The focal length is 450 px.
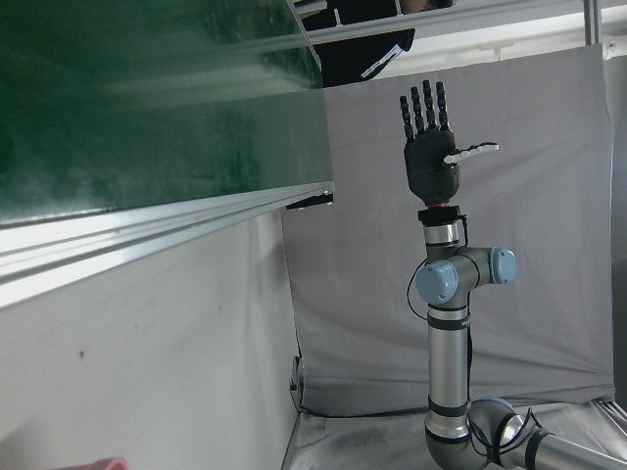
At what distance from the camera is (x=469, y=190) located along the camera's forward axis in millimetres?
1298

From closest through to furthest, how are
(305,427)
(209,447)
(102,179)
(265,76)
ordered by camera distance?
1. (102,179)
2. (265,76)
3. (209,447)
4. (305,427)

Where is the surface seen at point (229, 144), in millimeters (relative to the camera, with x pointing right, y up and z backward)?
(-55, 58, -293)

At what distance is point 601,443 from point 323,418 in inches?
28.77

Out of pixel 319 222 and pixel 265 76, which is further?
pixel 319 222

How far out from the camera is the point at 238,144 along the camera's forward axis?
0.314 m

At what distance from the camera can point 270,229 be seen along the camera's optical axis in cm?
122.7

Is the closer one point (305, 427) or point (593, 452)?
point (593, 452)

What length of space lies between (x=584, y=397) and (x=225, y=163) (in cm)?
144.8

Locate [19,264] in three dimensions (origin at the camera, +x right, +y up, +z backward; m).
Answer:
(-0.073, -0.008, -0.112)

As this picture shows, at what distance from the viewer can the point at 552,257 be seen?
1.291 metres

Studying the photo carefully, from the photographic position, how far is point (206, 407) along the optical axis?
2.267 ft

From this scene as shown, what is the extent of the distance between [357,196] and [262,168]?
0.973 m

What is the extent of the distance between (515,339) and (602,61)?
0.804 m

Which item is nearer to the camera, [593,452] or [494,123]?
[593,452]

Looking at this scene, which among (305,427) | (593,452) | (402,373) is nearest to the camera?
(593,452)

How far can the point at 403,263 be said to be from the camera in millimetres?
1346

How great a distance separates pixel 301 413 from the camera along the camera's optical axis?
132.5 centimetres

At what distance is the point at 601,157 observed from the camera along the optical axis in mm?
1236

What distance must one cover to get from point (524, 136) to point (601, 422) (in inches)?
32.10

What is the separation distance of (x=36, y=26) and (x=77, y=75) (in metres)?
0.018

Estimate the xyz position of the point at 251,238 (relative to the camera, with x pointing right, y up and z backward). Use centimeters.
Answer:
(-14.4, -0.9, -103.2)

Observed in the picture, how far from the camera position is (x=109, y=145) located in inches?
6.14
